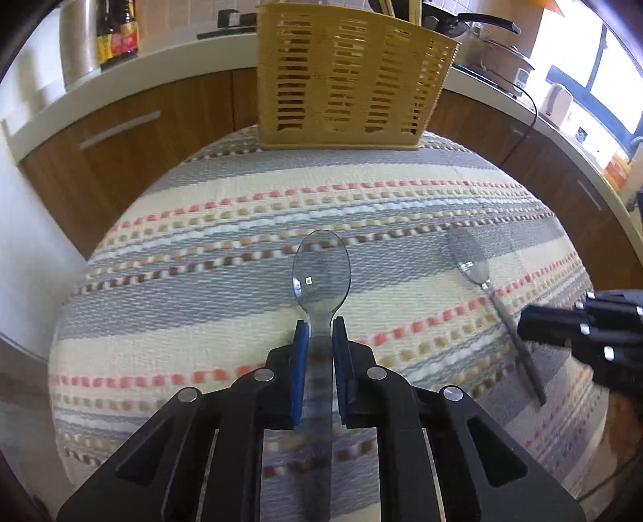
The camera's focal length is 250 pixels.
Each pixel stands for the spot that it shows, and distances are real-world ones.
As the crow flies, the spot at pixel 154,419 to the spot at pixel 360,354 is 0.079 m.
Of the two, the spot at pixel 360,354 and the spot at pixel 298,253, the one nearest the camera is the spot at pixel 360,354.
The distance between the lens and the spot at pixel 497,299 is 0.156 m.
Of the spot at pixel 144,284 and the spot at pixel 513,302, the one with the larger depth is the spot at pixel 513,302.
